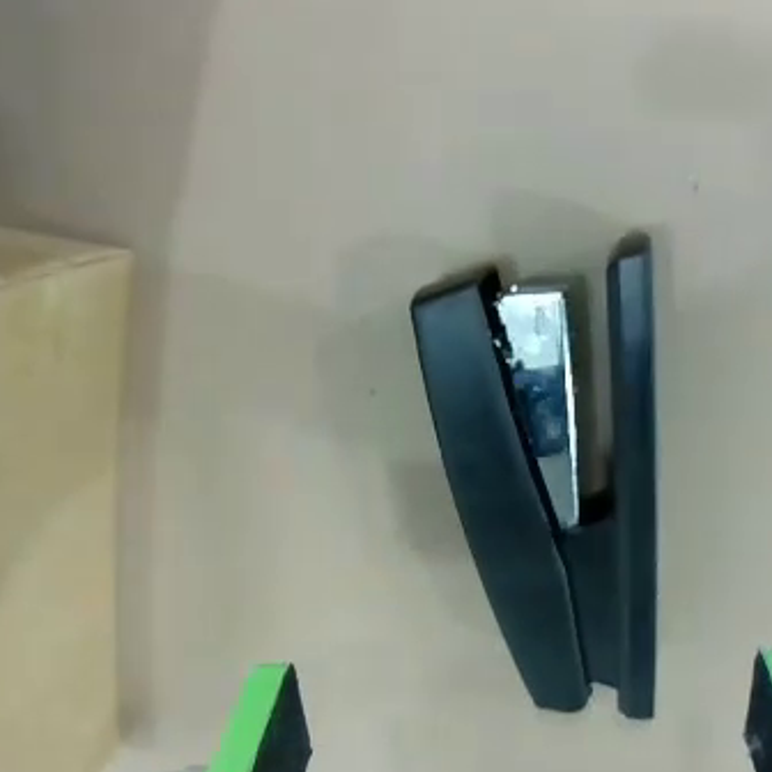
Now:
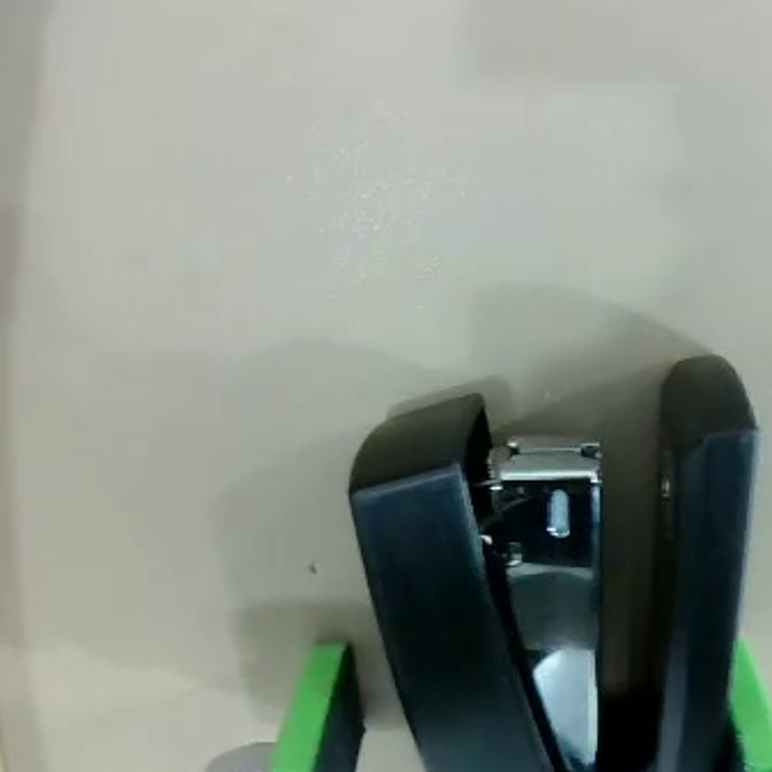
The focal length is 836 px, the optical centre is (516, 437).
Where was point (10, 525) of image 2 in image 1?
[158, 370]
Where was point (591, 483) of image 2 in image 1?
[560, 301]
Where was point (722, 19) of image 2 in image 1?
[650, 23]
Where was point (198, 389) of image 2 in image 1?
[310, 264]
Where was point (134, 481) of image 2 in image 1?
[258, 331]
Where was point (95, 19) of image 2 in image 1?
[251, 22]
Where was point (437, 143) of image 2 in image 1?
[472, 103]
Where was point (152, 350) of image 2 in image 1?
[280, 238]
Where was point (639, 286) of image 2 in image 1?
[600, 193]
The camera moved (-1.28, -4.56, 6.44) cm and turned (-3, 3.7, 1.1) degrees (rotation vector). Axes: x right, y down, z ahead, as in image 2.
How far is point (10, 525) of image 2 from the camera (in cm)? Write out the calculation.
In image 1: (158, 370)
Lens distortion: too large to triangulate
Depth by eye ≈ 14.7 cm
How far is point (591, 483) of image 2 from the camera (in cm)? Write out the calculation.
In image 1: (560, 301)
Lens distortion: small
Corrected for the turn = (560, 301) rotated by (3, -3.7, -1.1) degrees = (503, 256)
Shift in y = 256 − 483 = -227 px
Pixels from centre = 256 − 437 = -181 px
Depth = (focal length × move down − pixels from centre × move ahead) ÷ shift = (836 × (-4.56) − (-181) × 6.44) ÷ (-227) = (-3812.16 − (-1165.64)) ÷ (-227) = -2646.52 ÷ (-227) = 11.7 cm
